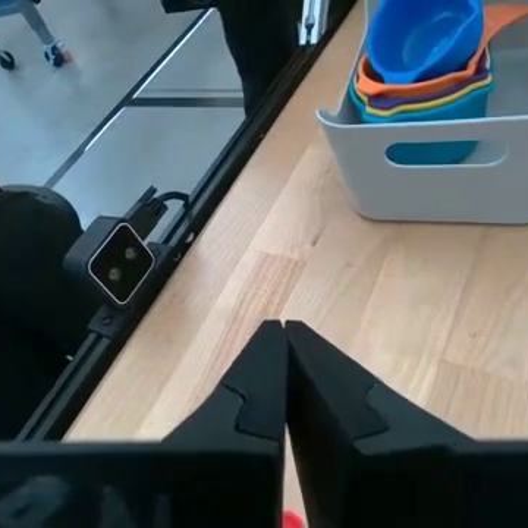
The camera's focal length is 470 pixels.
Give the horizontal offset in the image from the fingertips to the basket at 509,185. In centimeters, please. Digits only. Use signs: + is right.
12.7

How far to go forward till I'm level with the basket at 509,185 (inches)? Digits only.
5.7

